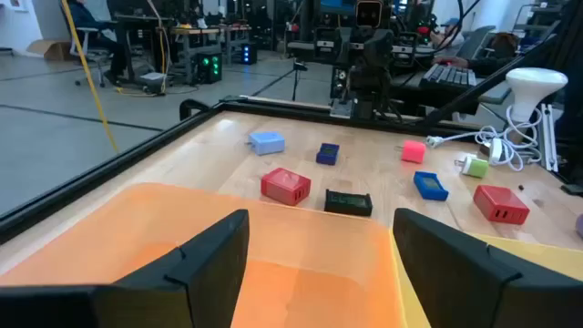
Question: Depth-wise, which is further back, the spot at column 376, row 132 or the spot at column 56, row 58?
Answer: The spot at column 56, row 58 sits farther back.

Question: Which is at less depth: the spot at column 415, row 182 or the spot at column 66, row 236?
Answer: The closer one is the spot at column 66, row 236.

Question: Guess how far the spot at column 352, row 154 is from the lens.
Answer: The depth is 57.5 cm.

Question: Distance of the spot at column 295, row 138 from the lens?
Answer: I'd estimate 63.2 cm.

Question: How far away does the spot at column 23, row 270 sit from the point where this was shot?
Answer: 20.0 cm.

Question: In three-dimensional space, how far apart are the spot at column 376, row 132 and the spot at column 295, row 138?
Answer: Around 20.2 cm, point to point.

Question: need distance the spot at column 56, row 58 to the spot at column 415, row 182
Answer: I'd say 684.4 cm.

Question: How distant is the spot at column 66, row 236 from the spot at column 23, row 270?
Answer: About 3.4 cm.

